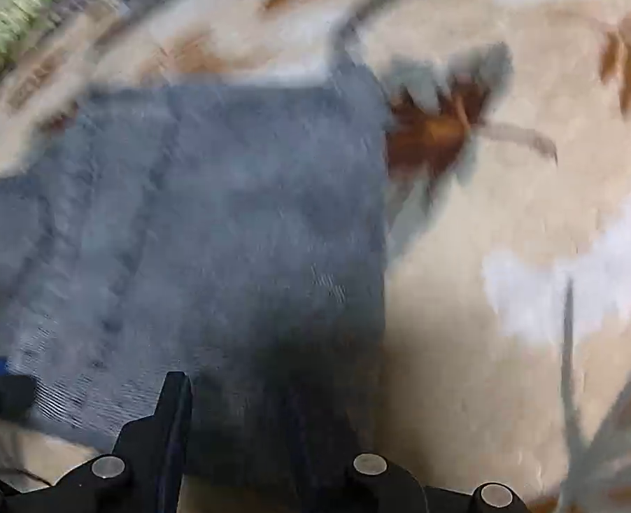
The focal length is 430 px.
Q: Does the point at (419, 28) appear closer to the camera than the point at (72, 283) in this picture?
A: No
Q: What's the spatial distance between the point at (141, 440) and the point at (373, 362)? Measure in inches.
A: 3
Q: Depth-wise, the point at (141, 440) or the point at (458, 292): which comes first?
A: point at (141, 440)
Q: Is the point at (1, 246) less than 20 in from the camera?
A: Yes
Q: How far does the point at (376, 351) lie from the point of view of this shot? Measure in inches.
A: 5
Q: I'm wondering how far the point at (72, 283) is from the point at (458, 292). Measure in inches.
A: 7
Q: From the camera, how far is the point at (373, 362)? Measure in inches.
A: 5
